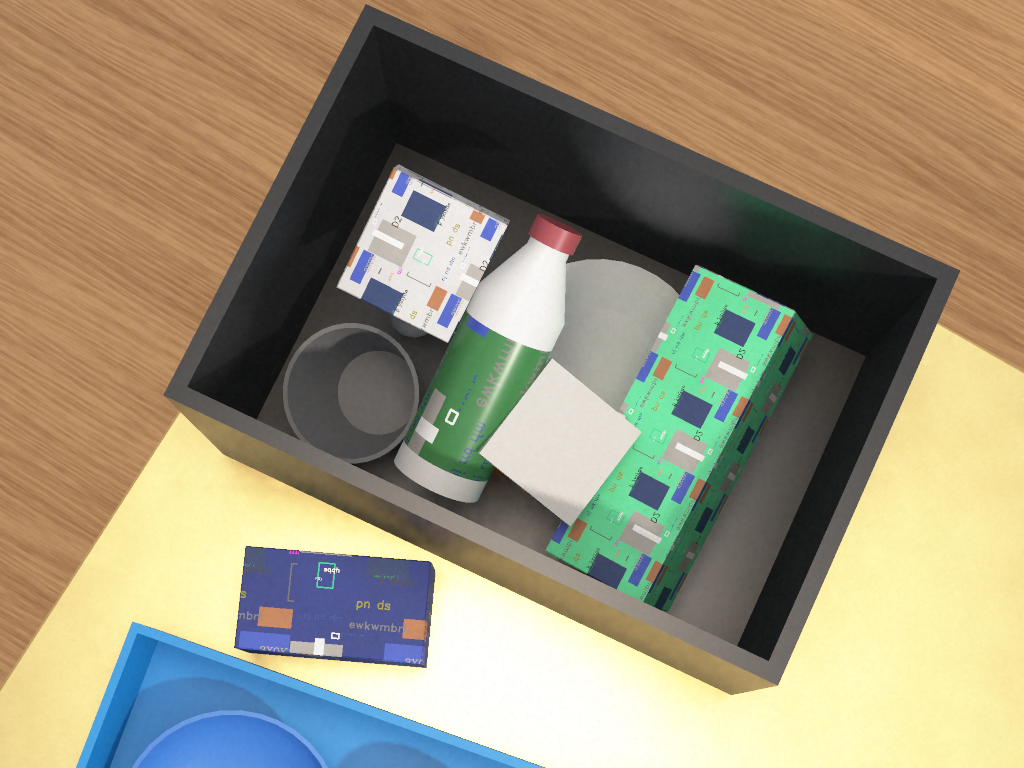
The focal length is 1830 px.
<question>Find the distance between the box at (x=422, y=253) and the camera.</question>
<answer>1.10 metres.</answer>
<question>Would you say the cup at (x=352, y=392) sits under 0.5 metres away from the camera?</question>
<answer>Nope.</answer>
<question>With the spot at (x=201, y=401) as zero, what's the depth of the spot at (x=18, y=281)?</question>
<answer>0.98 metres.</answer>
